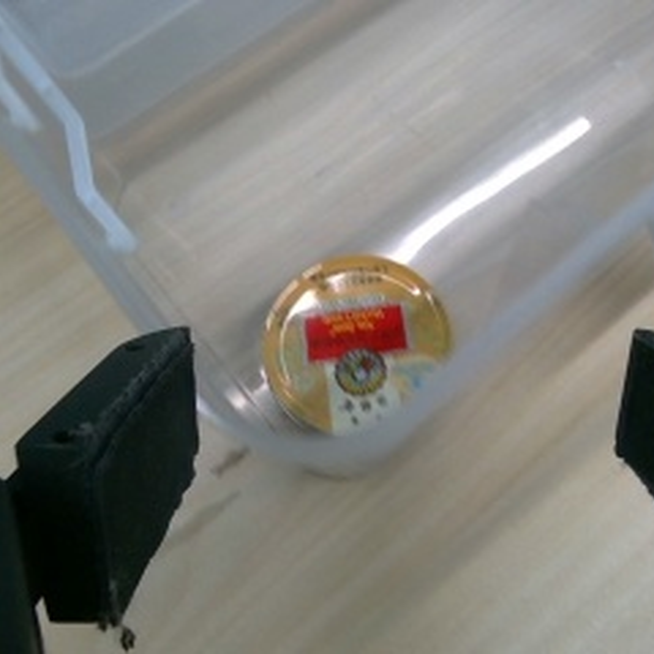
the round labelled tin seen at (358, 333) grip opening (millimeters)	68
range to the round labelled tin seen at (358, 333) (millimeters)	215
